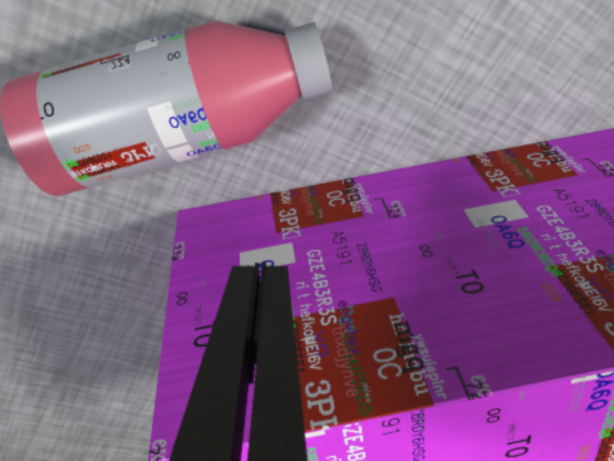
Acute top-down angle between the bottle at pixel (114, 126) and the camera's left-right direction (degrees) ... 14
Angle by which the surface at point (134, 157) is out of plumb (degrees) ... 68
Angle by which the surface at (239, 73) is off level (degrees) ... 38
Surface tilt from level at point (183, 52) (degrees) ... 59
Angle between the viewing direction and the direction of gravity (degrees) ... 37
